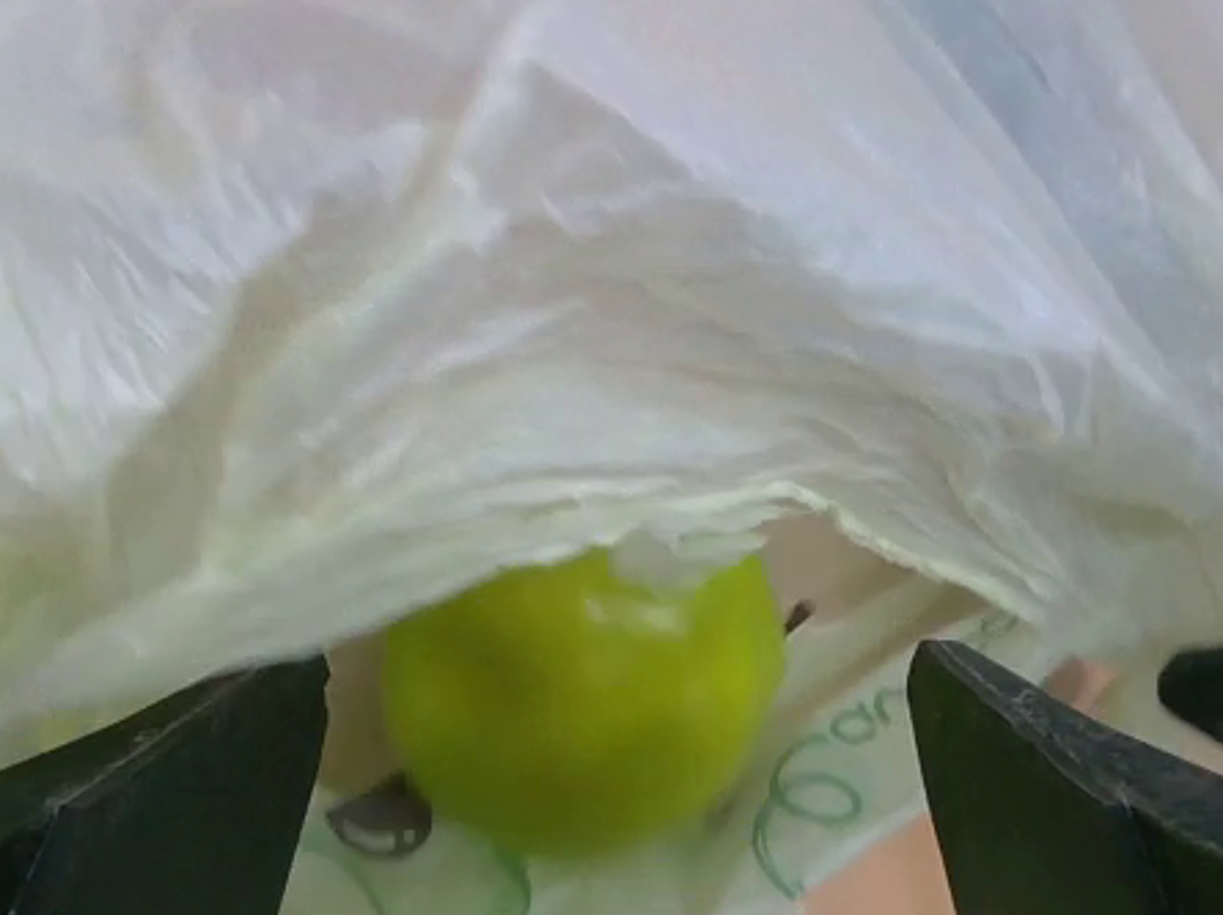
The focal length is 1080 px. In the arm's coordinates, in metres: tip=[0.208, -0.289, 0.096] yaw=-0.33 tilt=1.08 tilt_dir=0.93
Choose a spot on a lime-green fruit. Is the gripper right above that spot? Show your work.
Lime-green fruit: pixel (581, 696)
Going straight down, the gripper lands at: (531, 666)
Offset right in the image ≈ 0.008 m
Offset up in the image ≈ -0.005 m
Image right, in the arm's axes = (cos(yaw), sin(yaw)) = (cos(-0.33), sin(-0.33)) = (0.946, -0.324)
Image up, in the arm's axes = (-sin(yaw), cos(yaw)) = (0.324, 0.946)
Move = offset right × image right + offset up × image up = 0.008 × (0.946, -0.324) + (-0.005) × (0.324, 0.946) = (0.006, -0.007) m
Target = tip + move = (0.208, -0.289) + (0.006, -0.007) = (0.214, -0.296) m
Length of the move = √(0.006² + (-0.007)²) = 0.009 m
Lined up (within 0.02 m)? 0.009 < 0.02, so yes
